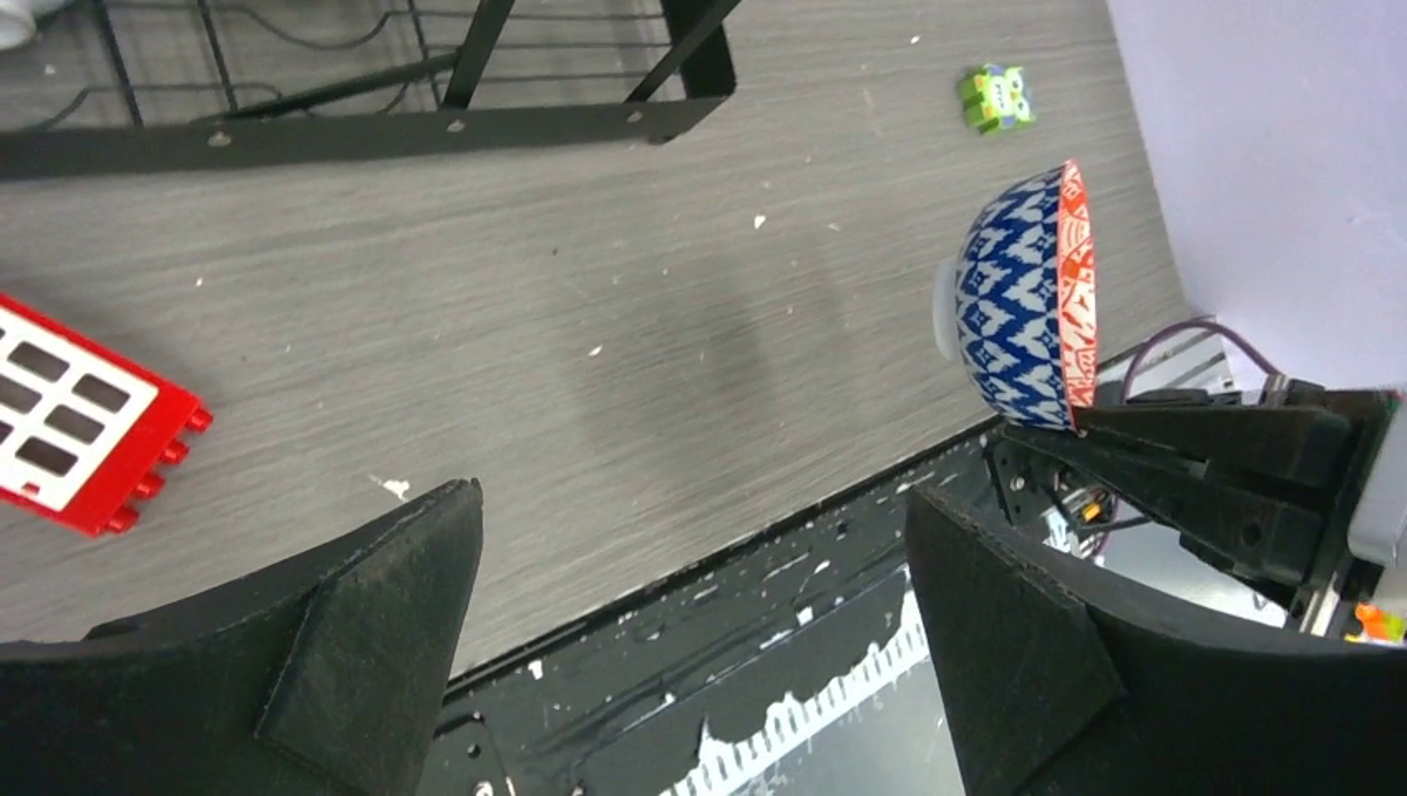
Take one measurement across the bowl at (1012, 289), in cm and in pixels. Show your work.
Physical size ~ 9.5 cm
Opposite edges: (1010, 188), (1018, 423)
Size in the image = sqrt((1018 - 1010)**2 + (423 - 188)**2) = 235 px
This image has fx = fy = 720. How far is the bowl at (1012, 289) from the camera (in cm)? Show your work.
Distance = focal length * physical size / size in the image = 720 * 9.5 / 235 = 29.1 cm
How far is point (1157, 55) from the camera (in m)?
0.720
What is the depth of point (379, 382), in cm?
35.5
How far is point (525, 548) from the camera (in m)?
0.383
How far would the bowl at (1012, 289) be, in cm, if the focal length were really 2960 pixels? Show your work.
Distance = focal length * physical size / size in the image = 2960 * 9.5 / 235 = 119.7 cm
